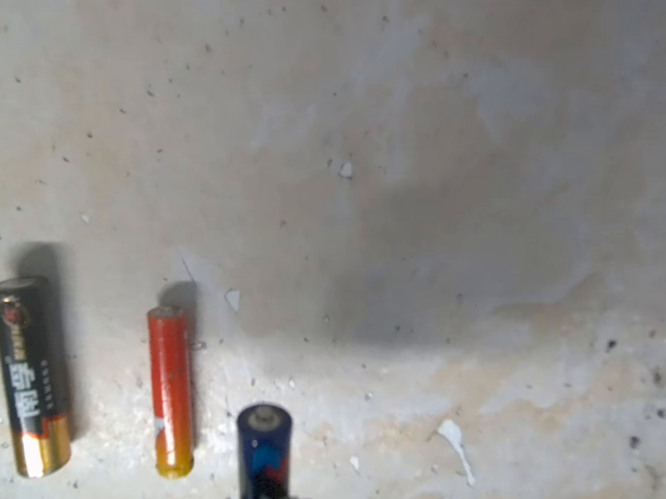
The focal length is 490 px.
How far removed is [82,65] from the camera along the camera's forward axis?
0.113 metres

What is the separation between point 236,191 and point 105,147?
1.39 inches

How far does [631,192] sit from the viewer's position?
0.457ft

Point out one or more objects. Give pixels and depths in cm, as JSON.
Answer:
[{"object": "table", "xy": [514, 205], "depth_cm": 13.6}, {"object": "orange battery", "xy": [172, 391], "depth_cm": 12.1}, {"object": "navy battery", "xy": [263, 452], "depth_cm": 8.3}, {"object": "black-and-gold battery", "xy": [30, 376], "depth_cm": 11.1}]

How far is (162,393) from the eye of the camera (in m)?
0.121

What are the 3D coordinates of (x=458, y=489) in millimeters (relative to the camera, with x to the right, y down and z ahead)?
(34, 64, 148)

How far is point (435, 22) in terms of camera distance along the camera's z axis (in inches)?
4.92

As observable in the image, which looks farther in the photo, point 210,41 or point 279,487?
point 210,41

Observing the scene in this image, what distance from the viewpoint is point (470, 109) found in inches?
5.11

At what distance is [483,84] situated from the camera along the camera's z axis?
12.9 cm

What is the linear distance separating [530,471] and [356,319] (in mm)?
65

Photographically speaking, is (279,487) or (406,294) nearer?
(279,487)

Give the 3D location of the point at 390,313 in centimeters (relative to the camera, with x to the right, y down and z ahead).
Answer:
(1.4, 1.6, 13.6)

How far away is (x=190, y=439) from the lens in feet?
0.417

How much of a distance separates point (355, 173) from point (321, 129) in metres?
0.014

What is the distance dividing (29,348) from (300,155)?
8.2 centimetres

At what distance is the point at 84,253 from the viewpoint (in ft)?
0.396

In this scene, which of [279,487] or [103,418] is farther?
[103,418]
